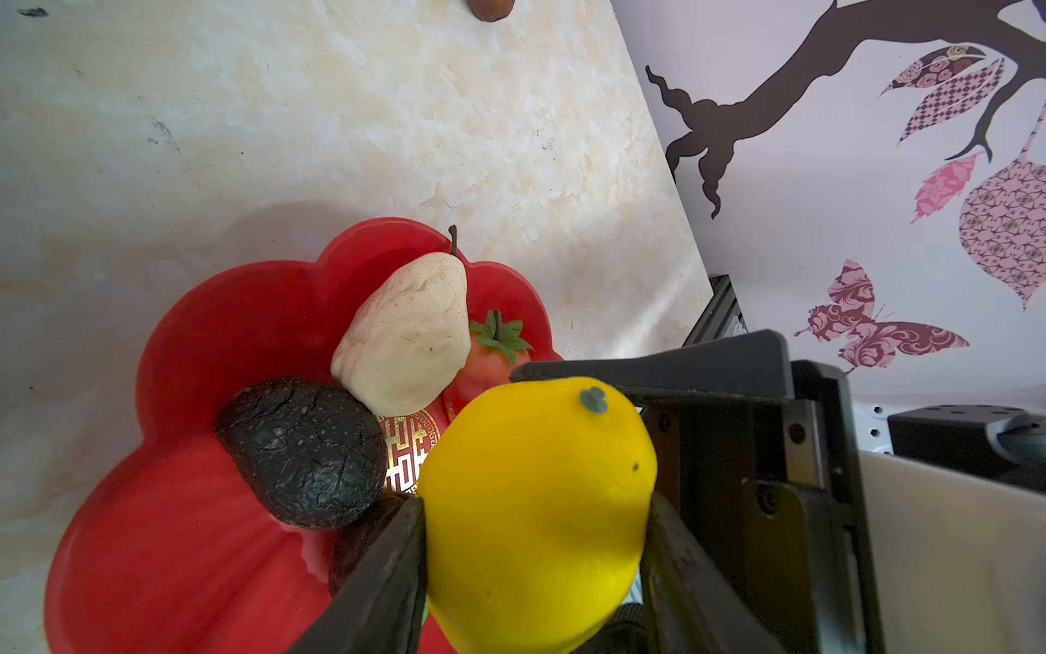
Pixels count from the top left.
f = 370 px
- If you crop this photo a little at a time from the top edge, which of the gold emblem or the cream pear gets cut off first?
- The cream pear.
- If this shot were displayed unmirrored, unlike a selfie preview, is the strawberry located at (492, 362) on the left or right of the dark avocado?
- Right.
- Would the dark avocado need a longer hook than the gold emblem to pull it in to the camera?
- No.
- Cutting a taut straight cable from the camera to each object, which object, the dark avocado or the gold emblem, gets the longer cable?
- The gold emblem.
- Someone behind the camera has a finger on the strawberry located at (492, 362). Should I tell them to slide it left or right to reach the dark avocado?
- Left.
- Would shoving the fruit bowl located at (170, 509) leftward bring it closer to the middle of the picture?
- No.
